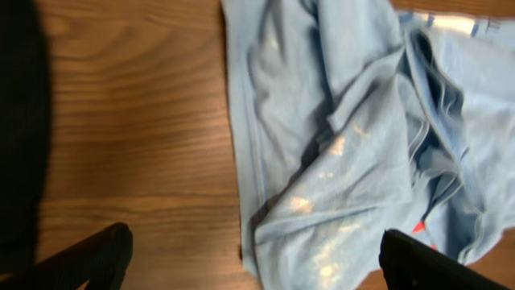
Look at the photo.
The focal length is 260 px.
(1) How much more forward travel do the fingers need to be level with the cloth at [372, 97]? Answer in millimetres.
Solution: 127 mm.
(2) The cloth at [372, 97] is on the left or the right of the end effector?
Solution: Right.
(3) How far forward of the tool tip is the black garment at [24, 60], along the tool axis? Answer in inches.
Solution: 4.0 in.
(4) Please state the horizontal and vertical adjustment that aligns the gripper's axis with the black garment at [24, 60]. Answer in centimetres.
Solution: Left by 14.9 cm / up by 4.9 cm.
